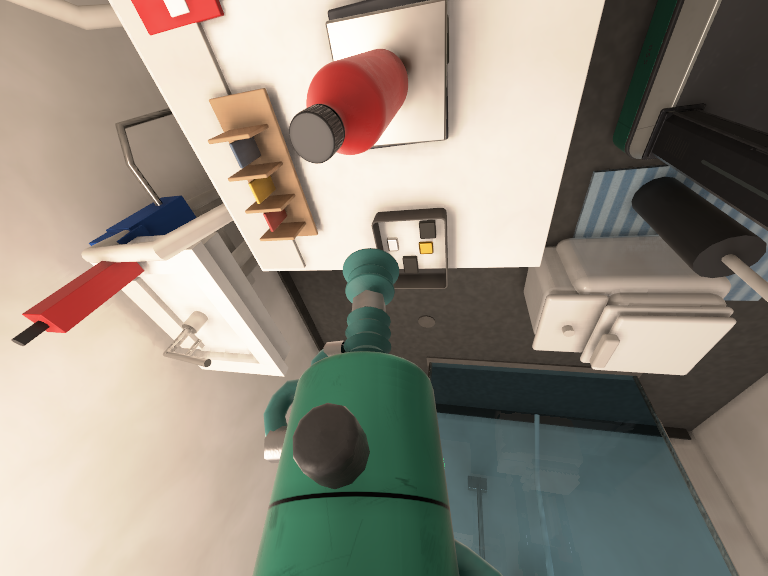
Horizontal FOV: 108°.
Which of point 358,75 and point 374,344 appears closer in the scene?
point 374,344

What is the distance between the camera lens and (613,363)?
118.7 centimetres

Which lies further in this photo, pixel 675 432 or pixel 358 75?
pixel 675 432

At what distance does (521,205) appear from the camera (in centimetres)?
46.2

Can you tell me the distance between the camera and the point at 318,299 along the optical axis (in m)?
2.05

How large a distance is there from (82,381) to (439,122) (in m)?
1.27

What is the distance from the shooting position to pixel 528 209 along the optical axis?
1.523 feet

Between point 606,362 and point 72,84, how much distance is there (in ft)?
6.87

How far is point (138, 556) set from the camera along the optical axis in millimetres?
1055

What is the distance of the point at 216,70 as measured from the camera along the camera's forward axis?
0.40 meters

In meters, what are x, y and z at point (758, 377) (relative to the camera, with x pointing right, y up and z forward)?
(2.347, -0.561, 1.767)

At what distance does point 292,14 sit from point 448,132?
0.25 metres

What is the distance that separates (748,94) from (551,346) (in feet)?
3.27

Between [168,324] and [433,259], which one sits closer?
[433,259]

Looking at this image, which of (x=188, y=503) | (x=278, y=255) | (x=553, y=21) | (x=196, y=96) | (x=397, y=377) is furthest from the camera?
(x=188, y=503)

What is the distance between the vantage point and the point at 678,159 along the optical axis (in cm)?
76.5

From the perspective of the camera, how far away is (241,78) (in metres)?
0.41

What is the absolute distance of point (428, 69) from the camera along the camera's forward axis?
0.34 metres

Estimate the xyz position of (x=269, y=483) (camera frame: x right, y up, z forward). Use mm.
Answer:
(-729, -1245, 1796)

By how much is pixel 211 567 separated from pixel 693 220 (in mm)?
2472

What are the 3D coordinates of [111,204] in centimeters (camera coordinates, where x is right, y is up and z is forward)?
(-93.9, 28.8, 97.2)

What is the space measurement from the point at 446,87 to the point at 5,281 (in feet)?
3.83

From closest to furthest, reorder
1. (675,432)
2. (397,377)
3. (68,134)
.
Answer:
(397,377) → (68,134) → (675,432)
